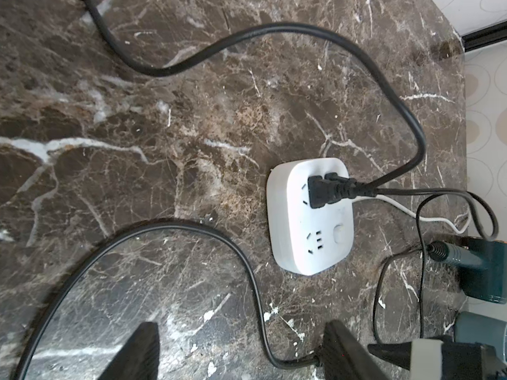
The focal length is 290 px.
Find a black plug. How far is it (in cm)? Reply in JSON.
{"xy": [329, 189], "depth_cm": 25.4}
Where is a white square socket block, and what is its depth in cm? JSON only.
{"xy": [312, 235], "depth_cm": 26.0}
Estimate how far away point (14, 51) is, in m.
0.156
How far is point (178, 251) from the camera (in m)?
0.210
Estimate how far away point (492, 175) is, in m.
0.660
